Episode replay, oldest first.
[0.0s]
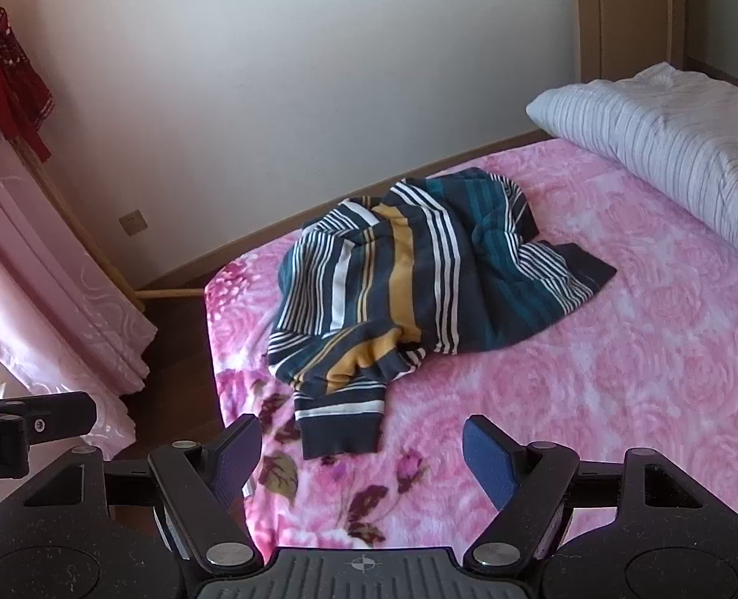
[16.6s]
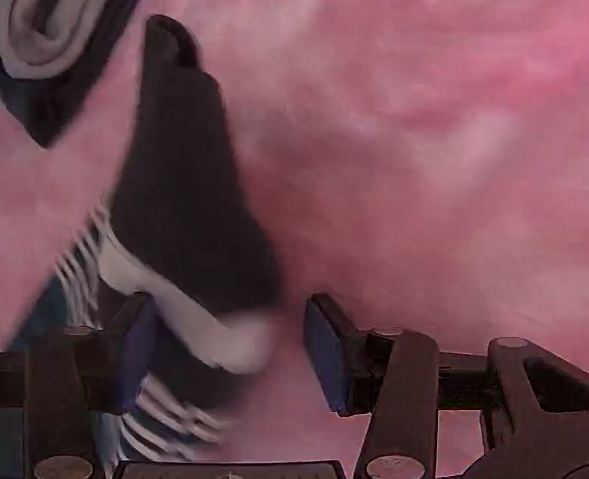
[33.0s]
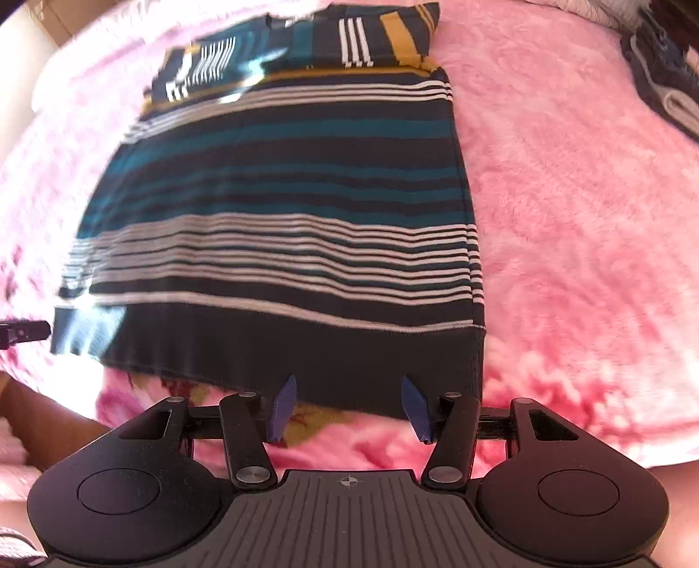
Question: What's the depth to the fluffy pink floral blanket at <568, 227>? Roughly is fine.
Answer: Around 23 cm.

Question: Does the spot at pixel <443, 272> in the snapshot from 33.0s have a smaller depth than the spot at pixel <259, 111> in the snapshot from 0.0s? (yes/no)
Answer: Yes.

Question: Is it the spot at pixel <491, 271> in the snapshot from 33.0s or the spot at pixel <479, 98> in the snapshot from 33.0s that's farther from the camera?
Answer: The spot at pixel <479, 98> in the snapshot from 33.0s.

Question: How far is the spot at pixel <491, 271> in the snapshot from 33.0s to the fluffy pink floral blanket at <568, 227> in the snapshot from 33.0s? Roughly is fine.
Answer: Around 9 cm.

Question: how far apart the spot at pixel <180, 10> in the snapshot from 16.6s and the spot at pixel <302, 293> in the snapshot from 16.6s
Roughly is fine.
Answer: Around 13 cm.

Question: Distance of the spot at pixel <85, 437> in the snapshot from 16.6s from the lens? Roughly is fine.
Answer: Around 6 cm.

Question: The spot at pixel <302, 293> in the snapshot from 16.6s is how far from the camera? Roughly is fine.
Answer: Around 17 cm.

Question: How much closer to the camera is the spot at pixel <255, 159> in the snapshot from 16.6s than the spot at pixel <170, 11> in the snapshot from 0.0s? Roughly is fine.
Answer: 89 cm.

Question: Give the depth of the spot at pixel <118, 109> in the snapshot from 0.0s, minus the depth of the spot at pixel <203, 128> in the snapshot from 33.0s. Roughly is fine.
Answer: 89 cm.

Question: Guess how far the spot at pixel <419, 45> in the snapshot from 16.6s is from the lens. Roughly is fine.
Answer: Around 15 cm.

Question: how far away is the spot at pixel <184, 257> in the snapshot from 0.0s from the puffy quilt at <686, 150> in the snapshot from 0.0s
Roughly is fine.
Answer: Around 164 cm.

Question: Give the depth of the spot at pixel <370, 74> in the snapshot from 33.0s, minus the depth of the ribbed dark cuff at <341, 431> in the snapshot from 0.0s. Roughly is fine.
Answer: -22 cm.

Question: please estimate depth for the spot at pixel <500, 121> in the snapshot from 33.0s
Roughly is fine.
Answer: Around 28 cm.

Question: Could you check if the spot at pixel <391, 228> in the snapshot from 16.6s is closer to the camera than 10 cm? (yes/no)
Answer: No.

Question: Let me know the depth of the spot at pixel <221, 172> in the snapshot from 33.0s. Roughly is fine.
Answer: Around 28 cm.

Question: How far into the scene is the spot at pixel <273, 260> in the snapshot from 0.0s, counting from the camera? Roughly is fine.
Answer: Around 79 cm.

